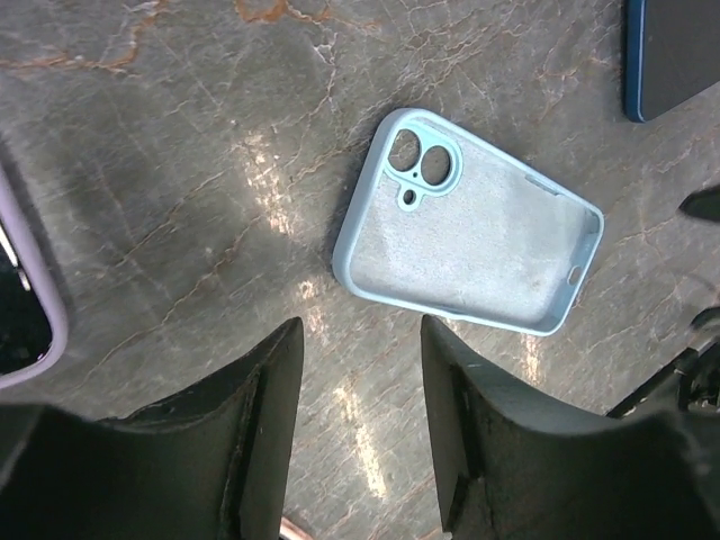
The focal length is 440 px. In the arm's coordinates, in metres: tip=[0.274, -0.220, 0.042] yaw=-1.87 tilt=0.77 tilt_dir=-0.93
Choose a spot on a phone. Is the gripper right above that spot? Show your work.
Phone: at (673, 36)
Going straight down, the gripper lands at: (321, 298)
Error right in the image ≈ 0.198 m
Error up in the image ≈ 0.114 m
Image right, in the arm's axes = (cos(yaw), sin(yaw)) = (cos(-1.87), sin(-1.87)) = (-0.295, -0.956)
Image up, in the arm's axes = (-sin(yaw), cos(yaw)) = (0.956, -0.295)
Move = error right × image right + error up × image up = 0.198 × (-0.295, -0.956) + 0.114 × (0.956, -0.295) = (0.051, -0.223) m
Goal = tip + move = (0.274, -0.220) + (0.051, -0.223) = (0.325, -0.443) m
Length of the move = √(0.051² + (-0.223)²) = 0.229 m
Lined up (within 0.02 m)? 0.229 ≥ 0.02, so no
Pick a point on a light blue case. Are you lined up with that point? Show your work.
Light blue case: at (491, 246)
Going straight down, the gripper lands at: (321, 298)
Error right in the image ≈ 0.091 m
Error up in the image ≈ 0.010 m
Image right, in the arm's axes = (cos(yaw), sin(yaw)) = (cos(-1.87), sin(-1.87)) = (-0.295, -0.956)
Image up, in the arm's axes = (-sin(yaw), cos(yaw)) = (0.956, -0.295)
Move = error right × image right + error up × image up = 0.091 × (-0.295, -0.956) + 0.010 × (0.956, -0.295) = (-0.017, -0.090) m
Goal = tip + move = (0.274, -0.220) + (-0.017, -0.090) = (0.257, -0.310) m
Length of the move = √((-0.017)² + (-0.090)²) = 0.092 m
Lined up (within 0.02 m)? 0.092 ≥ 0.02, so no
